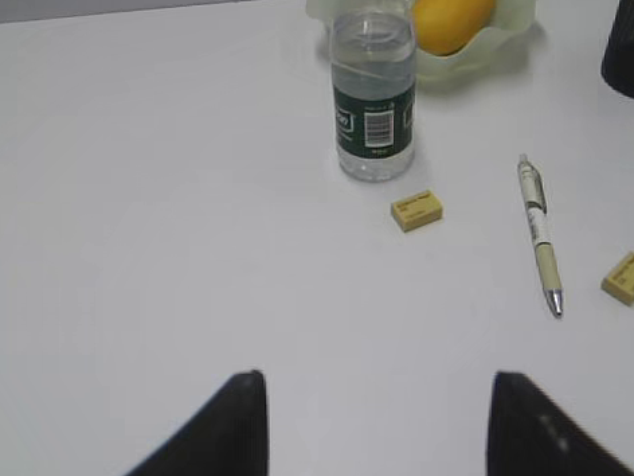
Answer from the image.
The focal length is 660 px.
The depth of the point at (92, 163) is 54.0 cm.
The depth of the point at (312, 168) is 51.5 cm.
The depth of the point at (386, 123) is 45.6 cm.
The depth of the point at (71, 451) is 37.4 cm.
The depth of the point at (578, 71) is 57.4 cm.
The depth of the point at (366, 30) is 41.8 cm.
